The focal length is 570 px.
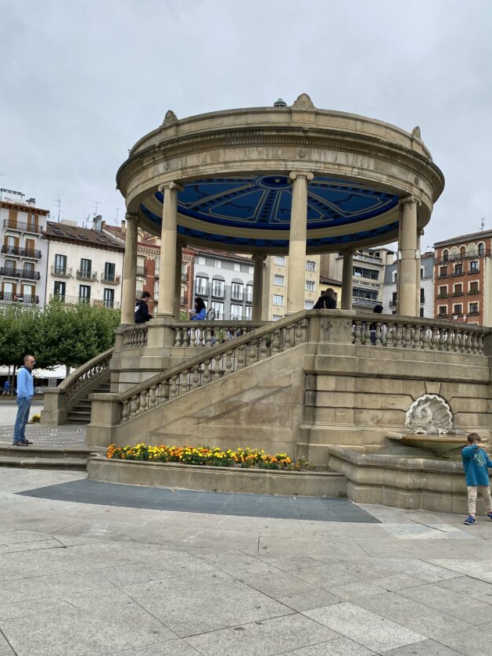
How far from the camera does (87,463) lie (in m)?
11.9

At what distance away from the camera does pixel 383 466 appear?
33.8 ft

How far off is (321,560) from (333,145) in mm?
11459

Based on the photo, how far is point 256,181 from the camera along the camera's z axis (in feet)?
60.1

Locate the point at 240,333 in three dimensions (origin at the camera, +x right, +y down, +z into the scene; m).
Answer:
(-0.15, 0.15, 14.61)

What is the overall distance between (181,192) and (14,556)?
14417 mm

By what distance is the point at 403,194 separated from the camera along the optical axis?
16.8 meters

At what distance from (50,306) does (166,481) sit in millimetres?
46653

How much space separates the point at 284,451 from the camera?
12.4 m

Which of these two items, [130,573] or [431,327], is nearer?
[130,573]

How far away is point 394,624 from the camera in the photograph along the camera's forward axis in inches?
202

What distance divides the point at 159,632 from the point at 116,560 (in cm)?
212

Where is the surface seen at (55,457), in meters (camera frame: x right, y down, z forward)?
(-4.50, 3.06, 13.17)

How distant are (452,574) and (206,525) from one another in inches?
138

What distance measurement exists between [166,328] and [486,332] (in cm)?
862

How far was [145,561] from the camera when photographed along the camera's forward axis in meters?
6.66

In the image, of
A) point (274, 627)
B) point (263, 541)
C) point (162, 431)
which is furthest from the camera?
point (162, 431)

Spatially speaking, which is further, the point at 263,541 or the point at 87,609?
the point at 263,541

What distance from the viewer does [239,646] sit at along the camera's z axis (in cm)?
453

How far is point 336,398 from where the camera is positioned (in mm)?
12511

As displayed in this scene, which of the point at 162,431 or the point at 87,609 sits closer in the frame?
the point at 87,609

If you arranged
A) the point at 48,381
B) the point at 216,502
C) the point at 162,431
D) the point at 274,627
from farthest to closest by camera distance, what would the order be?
the point at 48,381, the point at 162,431, the point at 216,502, the point at 274,627

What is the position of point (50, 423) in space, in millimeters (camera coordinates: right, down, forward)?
(-6824, 3315, 19452)
